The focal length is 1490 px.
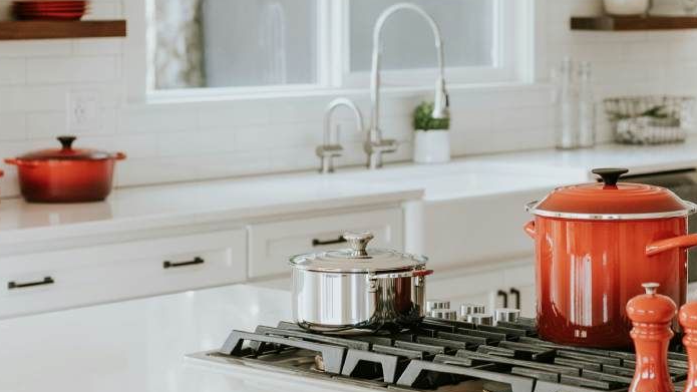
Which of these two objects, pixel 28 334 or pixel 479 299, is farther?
pixel 479 299

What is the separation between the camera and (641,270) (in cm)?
186

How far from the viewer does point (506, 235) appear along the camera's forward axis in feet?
15.0

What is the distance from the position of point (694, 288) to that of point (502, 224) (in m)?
1.05

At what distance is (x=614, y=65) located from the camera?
235 inches

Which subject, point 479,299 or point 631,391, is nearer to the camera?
point 631,391

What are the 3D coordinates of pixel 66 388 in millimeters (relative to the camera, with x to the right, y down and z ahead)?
(-354, 242, 1908)

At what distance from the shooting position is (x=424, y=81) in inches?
213

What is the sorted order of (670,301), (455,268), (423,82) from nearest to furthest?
1. (670,301)
2. (455,268)
3. (423,82)

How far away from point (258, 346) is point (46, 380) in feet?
0.91

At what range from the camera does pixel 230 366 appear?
1.97 m

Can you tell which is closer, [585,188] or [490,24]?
[585,188]

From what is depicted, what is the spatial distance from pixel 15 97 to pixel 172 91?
0.60 m

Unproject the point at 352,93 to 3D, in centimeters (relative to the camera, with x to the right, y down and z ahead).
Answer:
(1, -35, 512)

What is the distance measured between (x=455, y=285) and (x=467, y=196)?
0.27 m

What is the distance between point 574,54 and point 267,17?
143 centimetres

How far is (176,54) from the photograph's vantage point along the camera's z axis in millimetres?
4741

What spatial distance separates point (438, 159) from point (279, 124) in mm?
625

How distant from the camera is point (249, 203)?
4.08 m

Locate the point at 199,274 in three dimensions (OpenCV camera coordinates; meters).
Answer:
(-0.39, 0.20, 3.90)

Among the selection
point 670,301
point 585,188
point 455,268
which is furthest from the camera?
point 455,268

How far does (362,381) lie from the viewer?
1843 mm

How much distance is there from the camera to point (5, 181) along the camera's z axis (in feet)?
13.9
